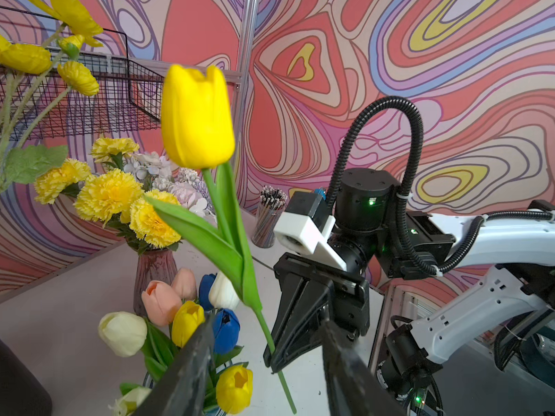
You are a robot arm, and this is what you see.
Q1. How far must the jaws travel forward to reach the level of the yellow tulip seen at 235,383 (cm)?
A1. 5.2 cm.

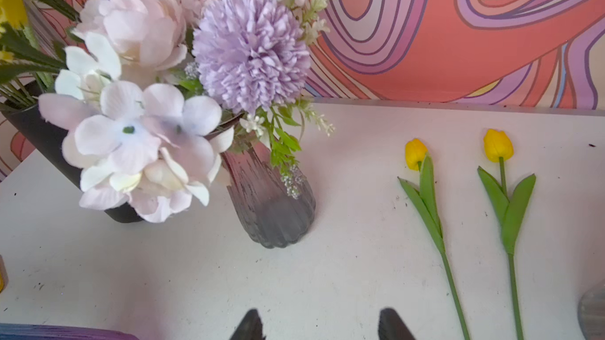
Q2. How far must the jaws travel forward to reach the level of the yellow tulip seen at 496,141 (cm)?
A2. 32.3 cm.

